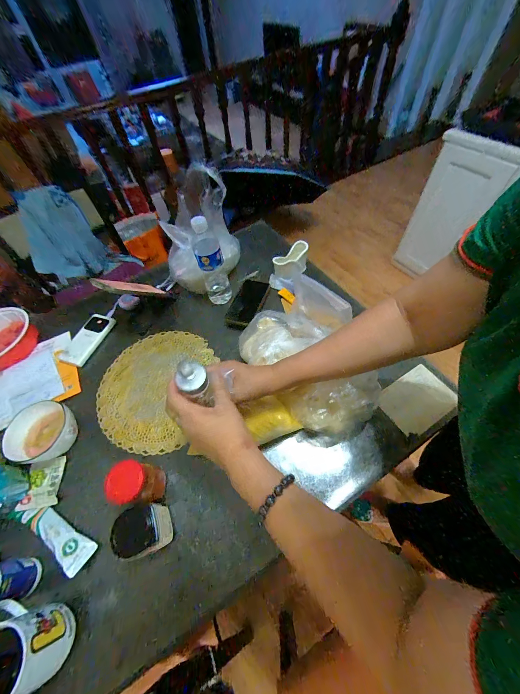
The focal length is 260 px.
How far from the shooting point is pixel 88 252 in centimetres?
121.4

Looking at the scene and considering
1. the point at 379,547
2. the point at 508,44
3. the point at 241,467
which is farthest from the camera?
the point at 508,44

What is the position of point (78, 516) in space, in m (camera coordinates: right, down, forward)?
(-0.325, 0.303, 0.464)

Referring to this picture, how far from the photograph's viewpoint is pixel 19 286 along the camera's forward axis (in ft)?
4.61

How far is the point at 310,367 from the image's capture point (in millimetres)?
399

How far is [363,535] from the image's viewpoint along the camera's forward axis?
0.75m

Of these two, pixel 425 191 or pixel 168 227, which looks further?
pixel 425 191

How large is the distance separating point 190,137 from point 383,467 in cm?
78.2

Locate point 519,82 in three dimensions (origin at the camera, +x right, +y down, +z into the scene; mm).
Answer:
(956, -974, 953)

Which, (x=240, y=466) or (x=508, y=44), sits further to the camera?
(x=508, y=44)

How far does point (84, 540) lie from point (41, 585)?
2.98 inches

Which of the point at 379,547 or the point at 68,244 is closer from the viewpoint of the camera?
the point at 379,547

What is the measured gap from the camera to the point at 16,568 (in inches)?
15.64

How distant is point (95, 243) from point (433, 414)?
1.47 m

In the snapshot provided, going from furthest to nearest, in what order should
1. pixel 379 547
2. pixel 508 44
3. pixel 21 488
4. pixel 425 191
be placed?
pixel 425 191, pixel 508 44, pixel 379 547, pixel 21 488

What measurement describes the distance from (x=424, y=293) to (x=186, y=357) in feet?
1.65

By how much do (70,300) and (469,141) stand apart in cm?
213.4

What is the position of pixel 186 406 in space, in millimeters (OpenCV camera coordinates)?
(-96, 78, 337)

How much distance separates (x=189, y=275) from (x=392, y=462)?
2.011ft

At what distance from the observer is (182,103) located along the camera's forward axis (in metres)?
0.46

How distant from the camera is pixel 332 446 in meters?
0.49

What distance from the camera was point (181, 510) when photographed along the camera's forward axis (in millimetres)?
458

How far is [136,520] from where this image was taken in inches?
15.51
